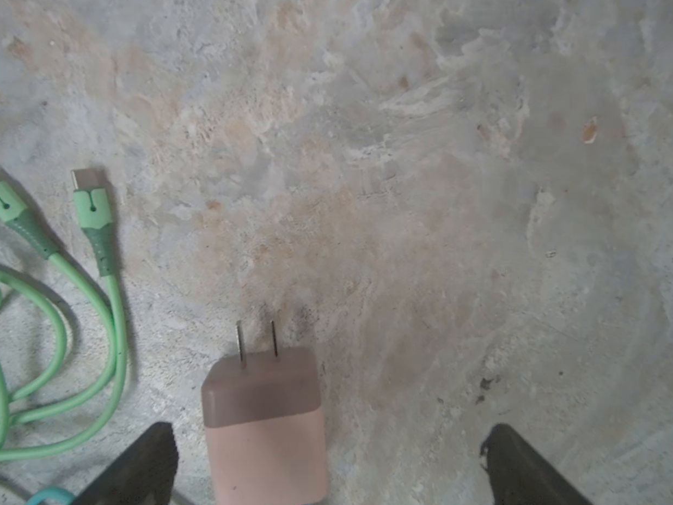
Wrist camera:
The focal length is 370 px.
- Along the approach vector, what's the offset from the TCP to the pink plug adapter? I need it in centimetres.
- roughly 3.0cm
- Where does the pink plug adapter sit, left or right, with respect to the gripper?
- left
